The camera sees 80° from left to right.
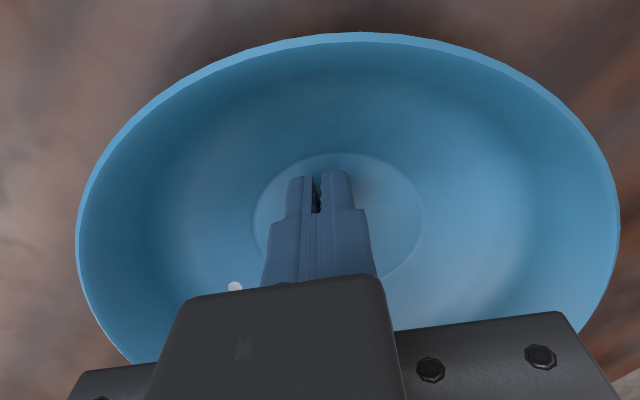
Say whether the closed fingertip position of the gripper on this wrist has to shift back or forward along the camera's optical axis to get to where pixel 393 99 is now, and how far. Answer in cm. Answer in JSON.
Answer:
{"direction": "back", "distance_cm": 2.1}

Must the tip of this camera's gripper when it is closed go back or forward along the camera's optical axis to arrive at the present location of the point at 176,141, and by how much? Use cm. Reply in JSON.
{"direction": "back", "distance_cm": 2.7}

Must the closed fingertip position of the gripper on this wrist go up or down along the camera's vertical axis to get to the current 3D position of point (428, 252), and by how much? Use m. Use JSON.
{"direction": "down", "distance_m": 0.025}

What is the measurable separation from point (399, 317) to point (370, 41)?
0.509 ft

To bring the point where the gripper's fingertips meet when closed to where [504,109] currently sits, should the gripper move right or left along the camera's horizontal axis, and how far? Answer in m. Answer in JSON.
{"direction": "right", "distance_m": 0.055}

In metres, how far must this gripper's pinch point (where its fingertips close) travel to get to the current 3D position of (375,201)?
0.03

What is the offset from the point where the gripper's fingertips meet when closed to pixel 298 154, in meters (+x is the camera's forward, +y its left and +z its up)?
(0.001, 0.010, 0.020)

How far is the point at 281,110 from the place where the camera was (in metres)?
0.14

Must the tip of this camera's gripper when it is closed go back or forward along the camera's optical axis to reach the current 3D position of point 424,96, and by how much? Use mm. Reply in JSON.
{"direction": "back", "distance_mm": 25}

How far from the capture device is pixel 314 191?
0.484ft

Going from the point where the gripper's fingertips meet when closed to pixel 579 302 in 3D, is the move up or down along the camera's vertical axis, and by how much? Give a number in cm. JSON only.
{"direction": "down", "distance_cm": 3.9}

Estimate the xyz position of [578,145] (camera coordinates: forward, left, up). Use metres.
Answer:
(0.107, -0.073, 0.015)

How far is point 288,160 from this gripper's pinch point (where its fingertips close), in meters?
0.02

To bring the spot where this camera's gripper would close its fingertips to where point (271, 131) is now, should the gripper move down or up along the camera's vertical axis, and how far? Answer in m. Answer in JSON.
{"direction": "up", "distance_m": 0.027}

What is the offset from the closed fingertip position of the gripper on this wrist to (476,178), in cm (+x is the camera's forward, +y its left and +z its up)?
(-0.1, -6.3, 1.0)

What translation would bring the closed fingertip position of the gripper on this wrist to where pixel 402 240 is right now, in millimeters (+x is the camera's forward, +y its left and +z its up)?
(28, -39, -19)

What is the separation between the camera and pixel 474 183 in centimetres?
15.9

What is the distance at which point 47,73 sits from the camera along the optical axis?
0.15 metres

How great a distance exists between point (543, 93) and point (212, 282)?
15.8 centimetres

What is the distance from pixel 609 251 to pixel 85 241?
0.570ft
